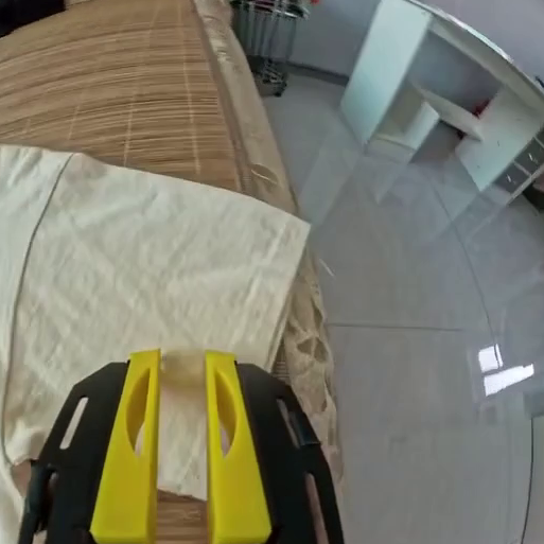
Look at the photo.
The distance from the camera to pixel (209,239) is 22.9 cm.
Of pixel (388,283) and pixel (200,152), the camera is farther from pixel (388,283).
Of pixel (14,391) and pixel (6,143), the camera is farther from pixel (6,143).
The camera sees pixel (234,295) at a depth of 20.7 cm.
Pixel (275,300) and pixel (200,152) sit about 17.6 cm from each other.
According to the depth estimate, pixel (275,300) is 21.1 cm from the camera.
